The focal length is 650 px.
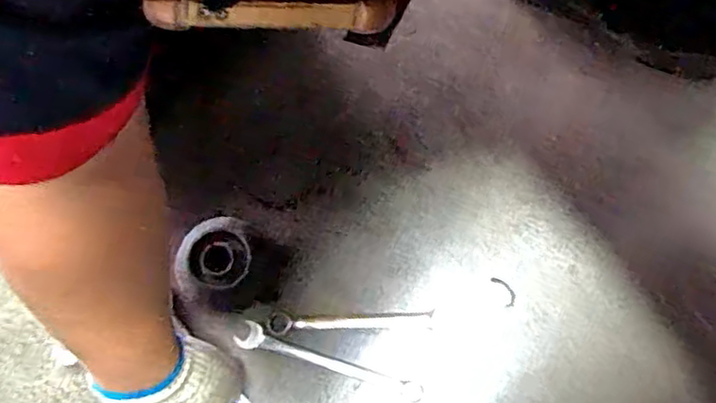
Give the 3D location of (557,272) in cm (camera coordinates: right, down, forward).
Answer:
(19.0, 6.7, 60.9)

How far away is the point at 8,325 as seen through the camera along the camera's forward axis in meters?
0.615

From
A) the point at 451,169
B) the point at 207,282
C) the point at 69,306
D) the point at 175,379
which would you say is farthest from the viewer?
the point at 451,169

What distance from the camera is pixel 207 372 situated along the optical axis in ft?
1.568

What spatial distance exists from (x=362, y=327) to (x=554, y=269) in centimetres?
19.1

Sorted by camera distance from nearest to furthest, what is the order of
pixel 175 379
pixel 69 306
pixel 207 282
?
pixel 69 306 < pixel 175 379 < pixel 207 282

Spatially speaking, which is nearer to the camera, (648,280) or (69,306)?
(69,306)

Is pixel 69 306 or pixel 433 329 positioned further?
pixel 433 329

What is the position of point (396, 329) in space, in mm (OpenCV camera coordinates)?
(36, 120, 601)

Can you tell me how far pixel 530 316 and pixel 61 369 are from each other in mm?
438

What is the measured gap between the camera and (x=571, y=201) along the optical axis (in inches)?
24.70

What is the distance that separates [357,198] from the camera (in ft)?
2.113

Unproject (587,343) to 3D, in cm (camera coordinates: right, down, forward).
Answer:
(21.6, 13.3, 60.1)

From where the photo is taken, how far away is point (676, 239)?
2.171ft

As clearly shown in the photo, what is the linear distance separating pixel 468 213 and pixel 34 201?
430 mm

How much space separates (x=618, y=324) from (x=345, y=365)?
0.261 m

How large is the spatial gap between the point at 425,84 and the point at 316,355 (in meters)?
0.292

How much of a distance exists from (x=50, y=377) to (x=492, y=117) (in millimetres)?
496

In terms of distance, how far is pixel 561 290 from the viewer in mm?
607

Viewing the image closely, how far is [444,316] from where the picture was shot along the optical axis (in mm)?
602

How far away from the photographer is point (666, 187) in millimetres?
676

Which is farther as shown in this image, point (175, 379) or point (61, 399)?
point (61, 399)

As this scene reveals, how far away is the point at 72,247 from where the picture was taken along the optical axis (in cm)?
30.0
